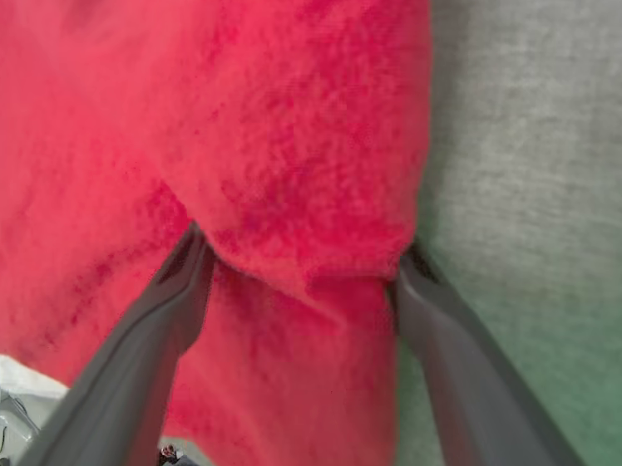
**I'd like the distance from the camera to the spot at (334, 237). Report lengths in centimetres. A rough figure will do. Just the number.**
8

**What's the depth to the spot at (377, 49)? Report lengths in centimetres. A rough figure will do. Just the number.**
7

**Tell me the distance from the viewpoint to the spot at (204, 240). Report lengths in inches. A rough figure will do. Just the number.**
4

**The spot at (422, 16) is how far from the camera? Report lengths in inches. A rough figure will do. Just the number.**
3

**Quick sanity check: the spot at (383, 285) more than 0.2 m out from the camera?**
no

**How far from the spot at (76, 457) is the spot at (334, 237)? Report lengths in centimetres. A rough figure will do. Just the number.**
6

